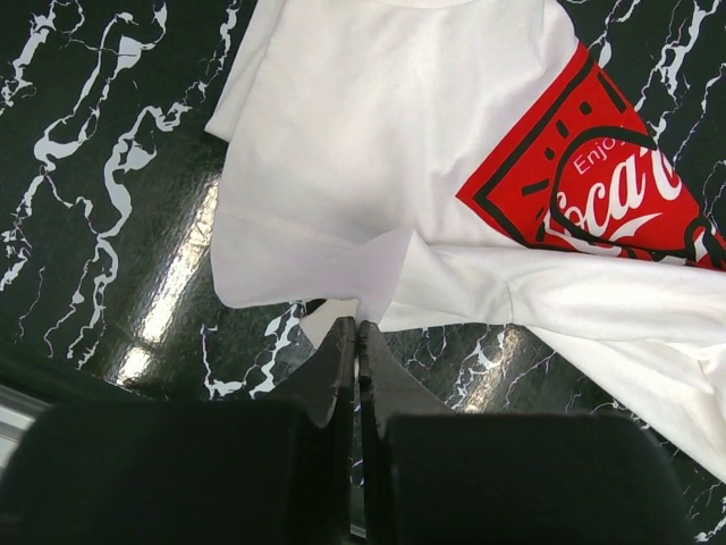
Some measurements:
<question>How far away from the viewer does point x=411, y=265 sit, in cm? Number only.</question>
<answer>26.7</answer>
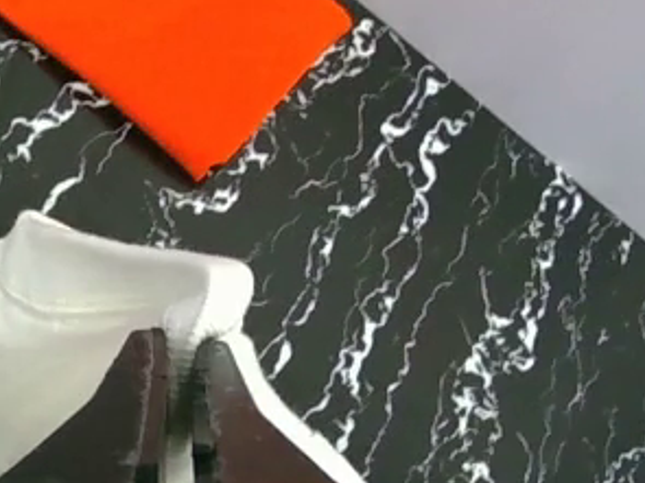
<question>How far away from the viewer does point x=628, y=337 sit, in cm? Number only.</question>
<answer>80.8</answer>
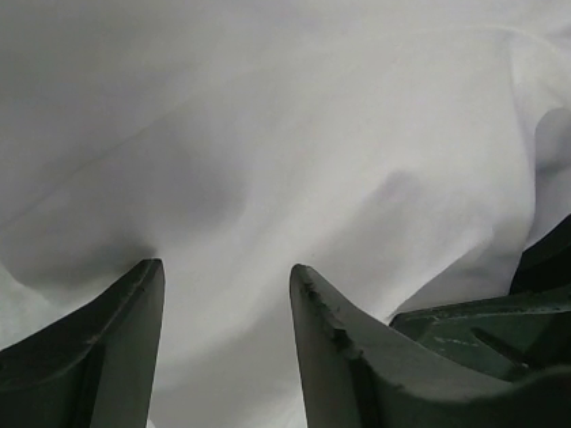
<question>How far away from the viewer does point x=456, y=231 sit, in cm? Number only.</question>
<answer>24.7</answer>
